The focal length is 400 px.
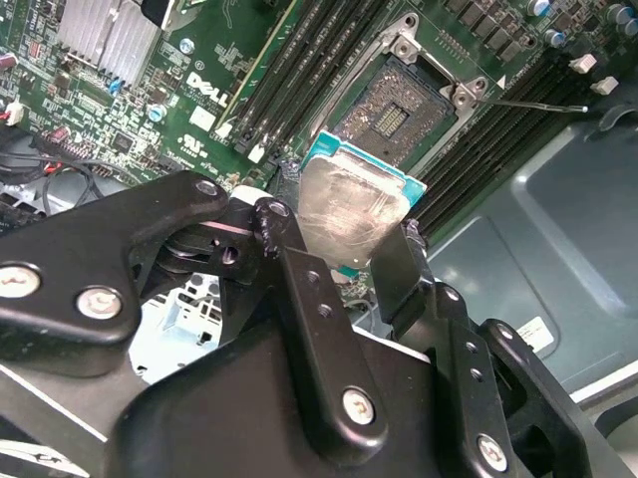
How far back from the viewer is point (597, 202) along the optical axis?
208mm

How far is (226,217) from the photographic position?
108 mm

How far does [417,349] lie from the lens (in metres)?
0.105

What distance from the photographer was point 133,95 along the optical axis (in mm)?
238

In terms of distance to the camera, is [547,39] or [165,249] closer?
[165,249]

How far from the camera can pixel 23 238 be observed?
0.208ft

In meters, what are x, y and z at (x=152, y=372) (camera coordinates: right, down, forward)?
(-0.110, 0.091, 0.263)

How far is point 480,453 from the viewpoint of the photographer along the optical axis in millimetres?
66

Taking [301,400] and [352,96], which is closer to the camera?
[301,400]

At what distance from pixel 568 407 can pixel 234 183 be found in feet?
0.743

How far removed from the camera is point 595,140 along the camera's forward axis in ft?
0.747

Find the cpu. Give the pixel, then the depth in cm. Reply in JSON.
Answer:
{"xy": [351, 203], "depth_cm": 14.4}

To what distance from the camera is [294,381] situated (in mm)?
68

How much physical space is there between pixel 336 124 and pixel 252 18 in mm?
75

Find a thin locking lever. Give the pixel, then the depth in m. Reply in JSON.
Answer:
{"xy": [538, 104], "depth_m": 0.234}

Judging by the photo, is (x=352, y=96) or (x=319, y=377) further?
(x=352, y=96)

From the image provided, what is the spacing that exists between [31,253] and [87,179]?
239 millimetres

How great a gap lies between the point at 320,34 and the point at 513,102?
11.9 centimetres

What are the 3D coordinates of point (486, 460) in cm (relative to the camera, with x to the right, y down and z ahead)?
(2.8, 3.7, 6.5)
